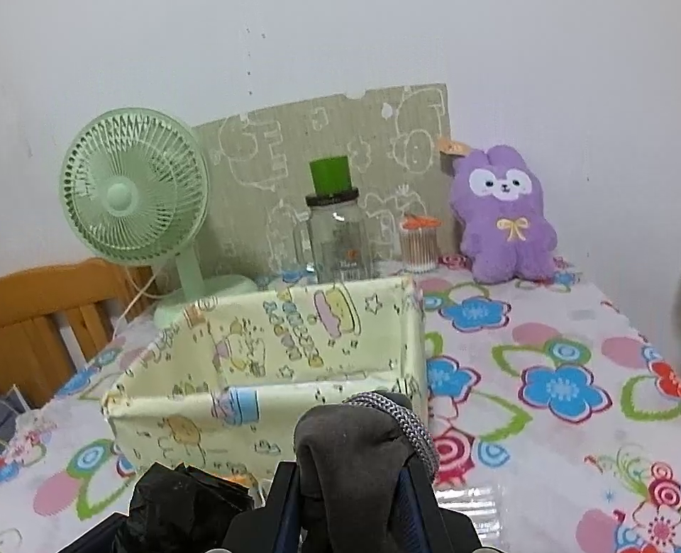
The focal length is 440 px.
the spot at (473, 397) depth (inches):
13.1
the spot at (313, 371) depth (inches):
14.4
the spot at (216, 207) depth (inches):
28.4
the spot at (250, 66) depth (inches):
25.1
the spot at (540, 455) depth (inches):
10.1
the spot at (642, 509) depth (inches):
7.4
